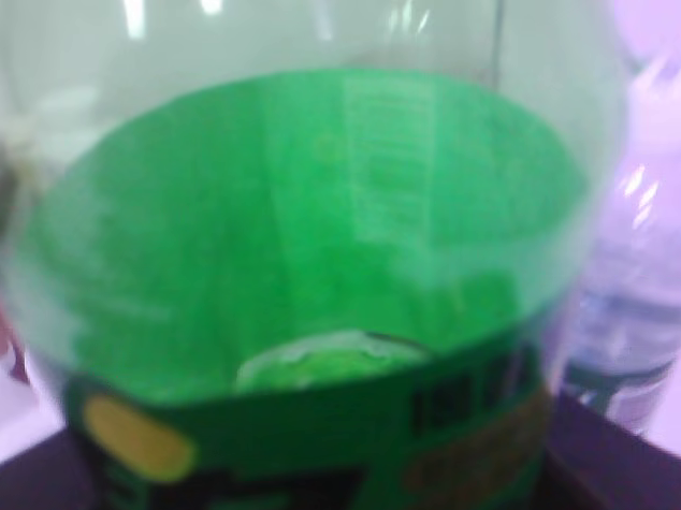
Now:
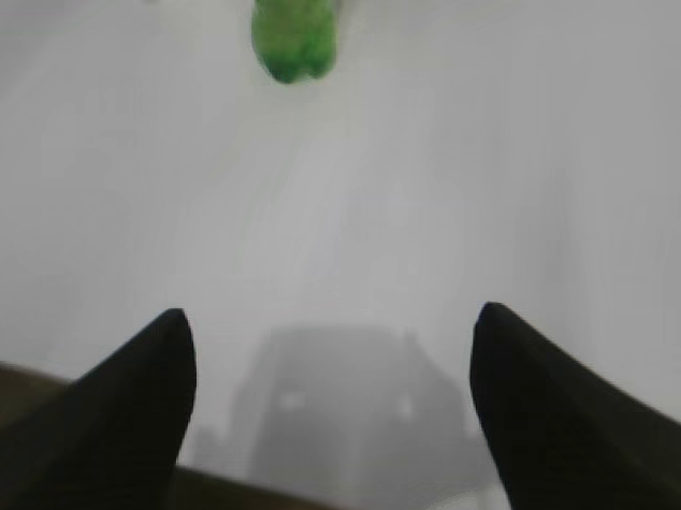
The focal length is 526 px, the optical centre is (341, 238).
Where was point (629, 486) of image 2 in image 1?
on the gripper
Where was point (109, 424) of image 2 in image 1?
on the gripper
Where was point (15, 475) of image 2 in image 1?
on the gripper
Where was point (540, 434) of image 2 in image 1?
on the gripper
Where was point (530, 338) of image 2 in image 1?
on the gripper
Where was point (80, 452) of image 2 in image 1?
on the gripper
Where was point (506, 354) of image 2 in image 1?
on the gripper
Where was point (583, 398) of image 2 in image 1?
on the gripper
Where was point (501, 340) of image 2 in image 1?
on the gripper
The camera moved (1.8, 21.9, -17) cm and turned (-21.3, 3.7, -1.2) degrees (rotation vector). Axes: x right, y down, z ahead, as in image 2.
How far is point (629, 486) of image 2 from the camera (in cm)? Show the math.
Same point in image 1: it moves with the camera, so can't triangulate
Depth ≈ 6.0 cm
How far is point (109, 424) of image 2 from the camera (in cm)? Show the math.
Same point in image 1: it moves with the camera, so can't triangulate
Depth ≈ 8.0 cm
